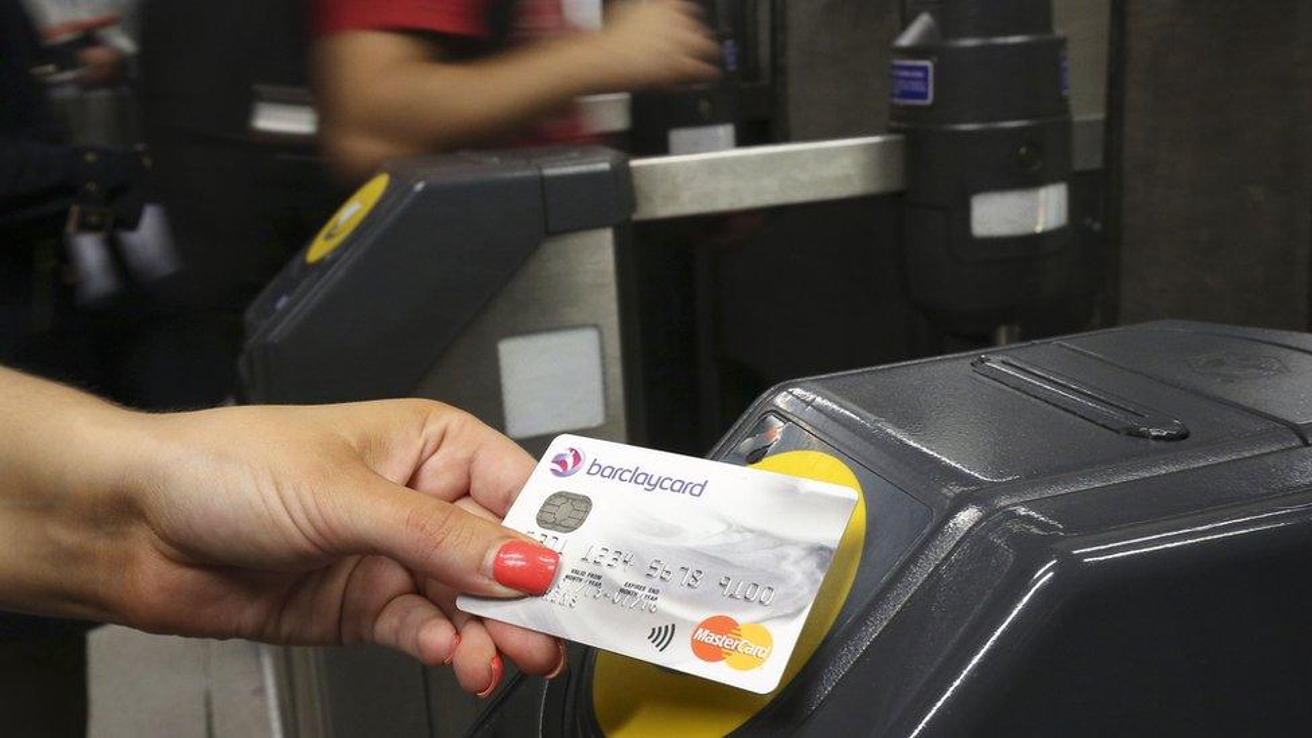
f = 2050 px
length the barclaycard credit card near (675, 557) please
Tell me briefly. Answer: That's around 80 mm.
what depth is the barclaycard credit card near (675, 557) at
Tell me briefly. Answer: The depth is 509 mm.
